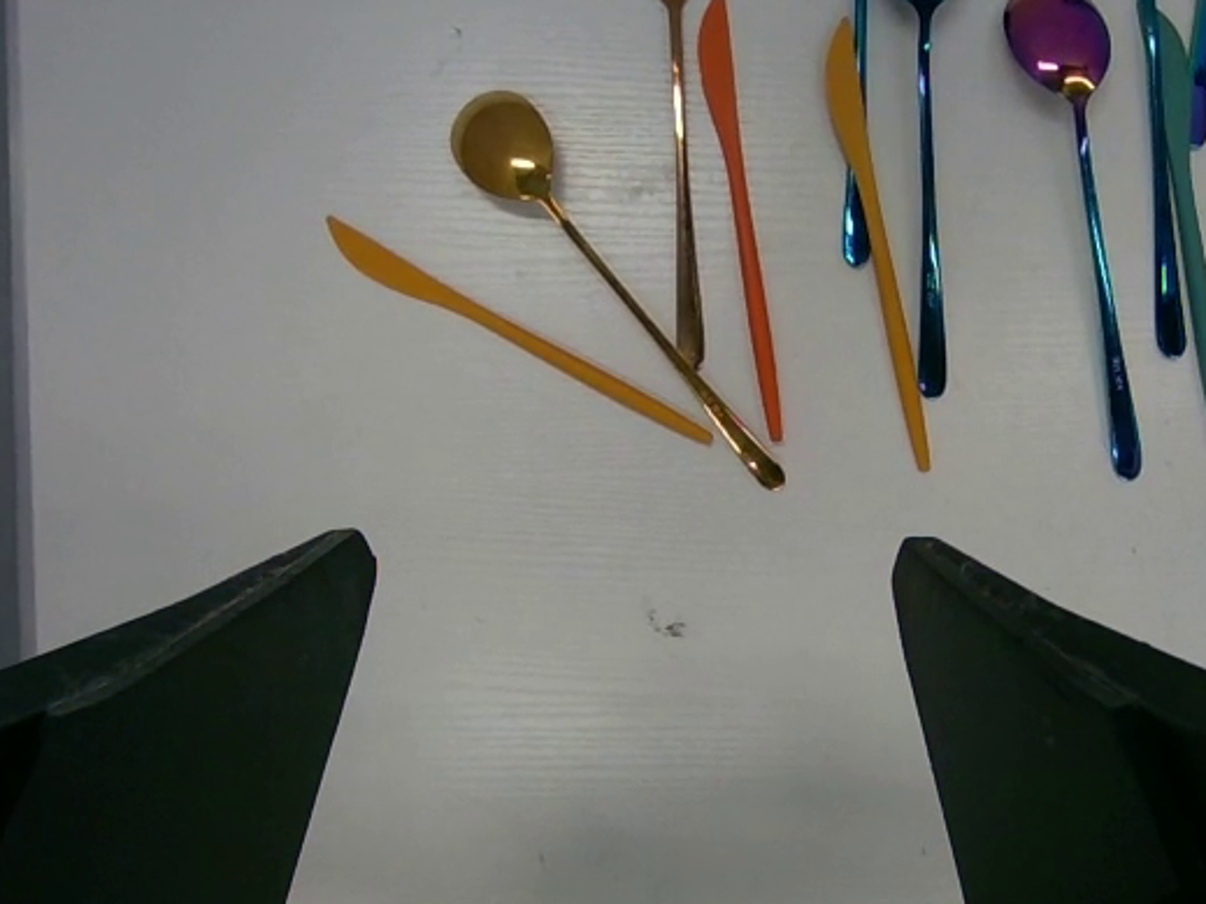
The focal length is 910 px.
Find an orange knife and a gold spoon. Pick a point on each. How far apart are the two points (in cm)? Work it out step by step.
Orange knife: pixel (361, 249), depth ≈ 38.5 cm
Gold spoon: pixel (500, 133), depth ≈ 37.2 cm
Gap in the image plane ≈ 7.6 cm
Depth gap = 38.5 − 37.2 = 1.3 cm
Total distance = √(gap in the image plane² + depth gap²) = √(7.6² + 1.3²) = 7.7 cm
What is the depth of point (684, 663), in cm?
38.7
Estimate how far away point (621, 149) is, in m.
0.38
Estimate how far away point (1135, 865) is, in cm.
7.5
